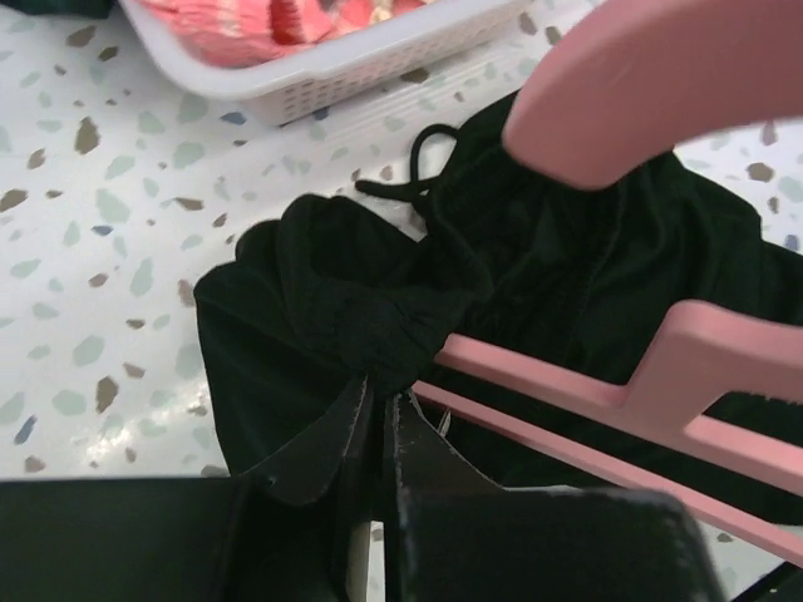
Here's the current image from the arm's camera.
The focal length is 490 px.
Input: So in this shot, is the basket located at (333, 63) right or left of the black fabric located at (533, 266)? Answer in JSON.
Output: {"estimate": "left"}
Input: To be placed on the black fabric located at (533, 266), does the basket located at (333, 63) have to go down or up in the frame? Answer in JSON.
Output: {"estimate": "down"}
Input: Would moving the gripper ahead by 0.2 m carry its fingertips past the basket located at (333, 63)? Answer in JSON.
Output: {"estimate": true}
